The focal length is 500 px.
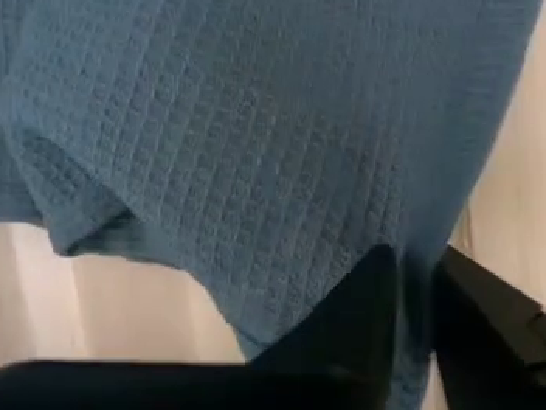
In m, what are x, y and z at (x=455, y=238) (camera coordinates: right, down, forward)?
(0.062, 0.012, 0.165)

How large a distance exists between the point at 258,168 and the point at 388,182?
0.123ft

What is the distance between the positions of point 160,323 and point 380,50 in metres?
0.13

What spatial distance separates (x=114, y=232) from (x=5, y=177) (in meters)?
0.04

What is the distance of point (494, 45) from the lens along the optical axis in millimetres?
139

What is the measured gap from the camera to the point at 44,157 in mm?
160

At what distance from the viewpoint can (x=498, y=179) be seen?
6.19 inches

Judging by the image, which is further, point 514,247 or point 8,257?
point 8,257

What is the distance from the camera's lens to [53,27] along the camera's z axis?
0.16 meters

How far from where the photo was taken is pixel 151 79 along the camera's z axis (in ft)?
0.48

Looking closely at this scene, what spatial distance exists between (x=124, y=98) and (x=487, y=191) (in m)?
0.12

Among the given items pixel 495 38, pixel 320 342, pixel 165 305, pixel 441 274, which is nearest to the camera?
pixel 320 342

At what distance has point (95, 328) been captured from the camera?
20.6 centimetres

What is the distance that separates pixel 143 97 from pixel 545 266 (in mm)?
138

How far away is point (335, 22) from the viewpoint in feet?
0.49

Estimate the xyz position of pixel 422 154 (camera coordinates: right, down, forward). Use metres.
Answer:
(0.044, -0.015, 0.142)

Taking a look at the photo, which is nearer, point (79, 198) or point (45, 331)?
point (79, 198)

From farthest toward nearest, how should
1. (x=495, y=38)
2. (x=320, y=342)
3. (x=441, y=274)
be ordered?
1. (x=495, y=38)
2. (x=441, y=274)
3. (x=320, y=342)

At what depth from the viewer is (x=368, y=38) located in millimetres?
148

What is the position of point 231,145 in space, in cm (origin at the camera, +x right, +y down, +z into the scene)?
(-1.1, -1.7, 14.5)

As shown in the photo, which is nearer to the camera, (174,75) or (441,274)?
(441,274)

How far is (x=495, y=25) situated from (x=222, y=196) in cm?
9.4

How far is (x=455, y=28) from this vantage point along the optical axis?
142 mm
